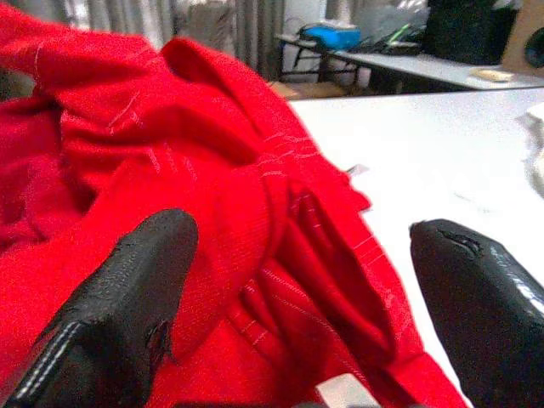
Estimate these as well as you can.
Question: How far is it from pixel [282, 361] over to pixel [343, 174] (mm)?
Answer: 258

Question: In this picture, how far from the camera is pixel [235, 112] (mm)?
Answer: 208

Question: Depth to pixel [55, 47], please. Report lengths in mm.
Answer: 195

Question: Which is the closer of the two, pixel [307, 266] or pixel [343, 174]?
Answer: pixel [307, 266]

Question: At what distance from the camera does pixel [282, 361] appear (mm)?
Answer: 132

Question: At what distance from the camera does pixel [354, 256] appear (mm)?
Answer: 146

